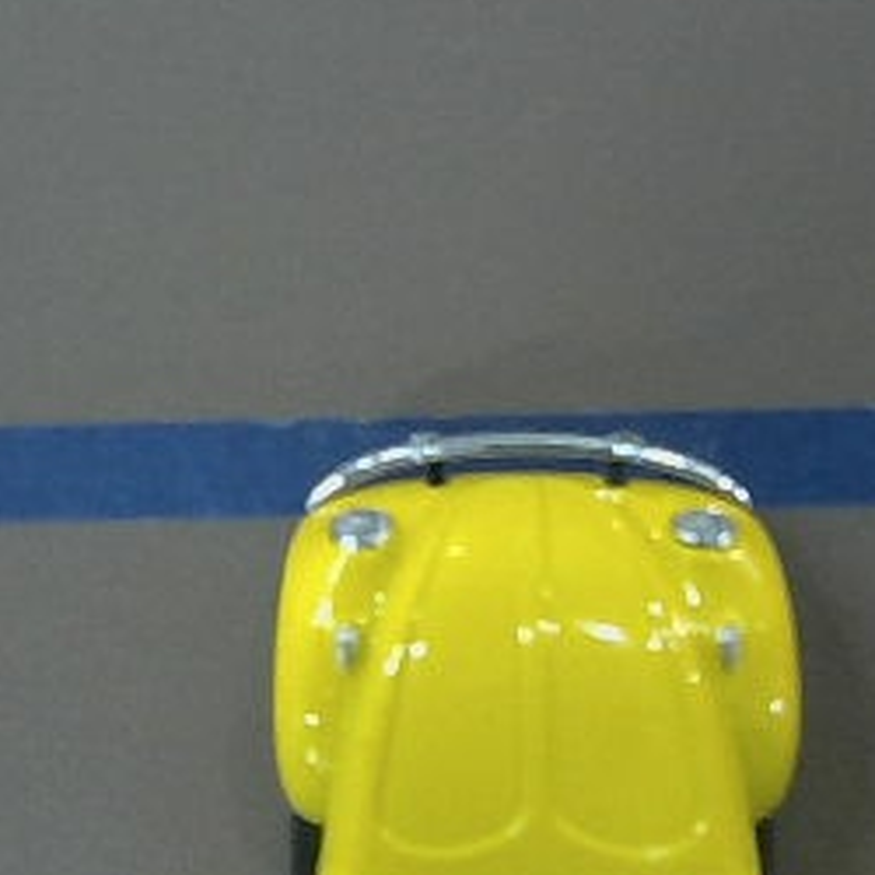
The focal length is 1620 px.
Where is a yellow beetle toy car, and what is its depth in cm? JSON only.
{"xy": [537, 635], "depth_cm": 12.9}
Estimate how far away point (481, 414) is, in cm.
17.0
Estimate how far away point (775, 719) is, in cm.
13.5
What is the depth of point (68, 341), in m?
0.17
